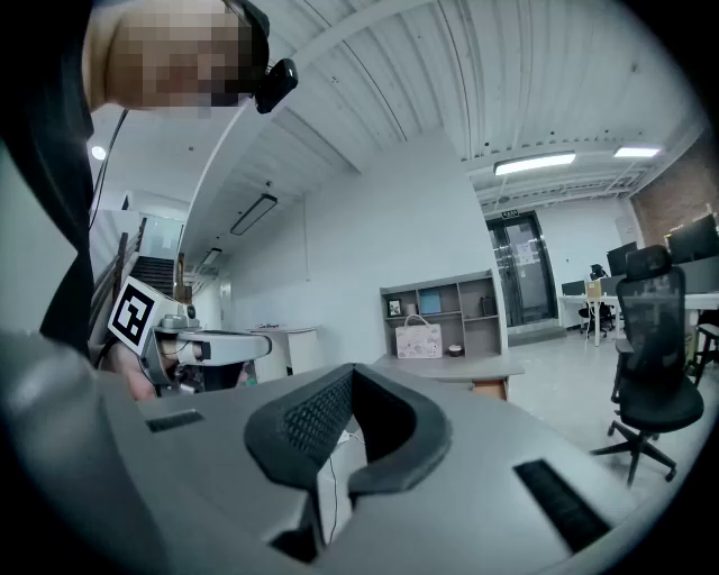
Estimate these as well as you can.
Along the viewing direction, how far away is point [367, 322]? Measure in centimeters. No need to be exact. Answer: 161
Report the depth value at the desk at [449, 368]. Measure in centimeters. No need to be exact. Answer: 91
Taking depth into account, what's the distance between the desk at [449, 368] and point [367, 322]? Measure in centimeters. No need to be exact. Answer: 86
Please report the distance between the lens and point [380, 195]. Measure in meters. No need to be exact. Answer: 1.62
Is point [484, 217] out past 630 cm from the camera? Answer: No
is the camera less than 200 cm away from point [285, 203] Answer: No
